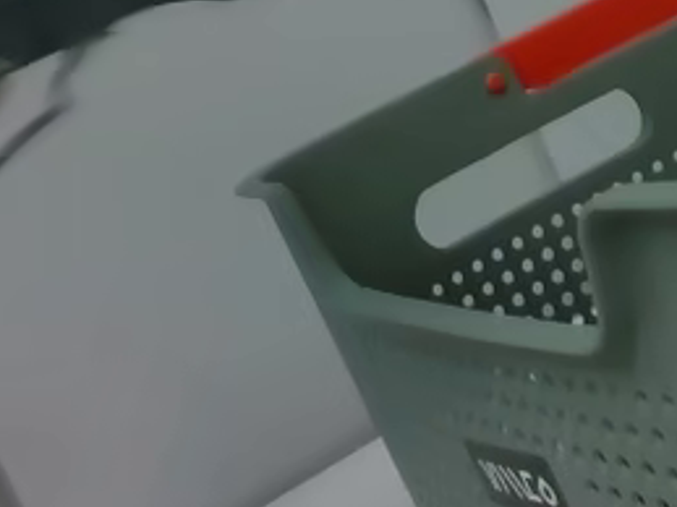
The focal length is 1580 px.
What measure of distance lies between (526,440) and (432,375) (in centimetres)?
4.7

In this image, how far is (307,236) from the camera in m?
0.53

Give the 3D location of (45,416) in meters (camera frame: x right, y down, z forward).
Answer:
(-0.148, 0.082, 0.824)

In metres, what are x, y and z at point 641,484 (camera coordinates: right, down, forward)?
(0.072, 0.055, 0.380)

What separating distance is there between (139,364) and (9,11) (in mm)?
394

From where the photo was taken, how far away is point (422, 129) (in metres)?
0.62

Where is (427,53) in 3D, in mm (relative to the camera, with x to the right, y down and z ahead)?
(50, -113, 890)

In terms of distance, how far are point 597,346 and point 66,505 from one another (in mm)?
523

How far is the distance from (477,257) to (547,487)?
212 mm

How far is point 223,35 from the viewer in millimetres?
848

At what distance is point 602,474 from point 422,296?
9.15 inches

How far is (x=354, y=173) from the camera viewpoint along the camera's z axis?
605 mm

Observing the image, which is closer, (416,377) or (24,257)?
(416,377)

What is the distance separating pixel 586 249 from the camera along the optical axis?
33.3 centimetres

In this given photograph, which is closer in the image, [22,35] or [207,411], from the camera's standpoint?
[22,35]

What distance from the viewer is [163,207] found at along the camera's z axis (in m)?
0.84

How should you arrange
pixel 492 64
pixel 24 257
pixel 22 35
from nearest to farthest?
1. pixel 22 35
2. pixel 492 64
3. pixel 24 257

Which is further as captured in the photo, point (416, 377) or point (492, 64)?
point (492, 64)

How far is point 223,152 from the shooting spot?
2.789ft

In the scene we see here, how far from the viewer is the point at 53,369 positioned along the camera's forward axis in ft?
2.70

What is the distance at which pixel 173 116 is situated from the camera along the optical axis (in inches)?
33.06

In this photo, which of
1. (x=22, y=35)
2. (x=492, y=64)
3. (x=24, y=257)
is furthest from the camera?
(x=24, y=257)

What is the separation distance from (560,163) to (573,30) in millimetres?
276
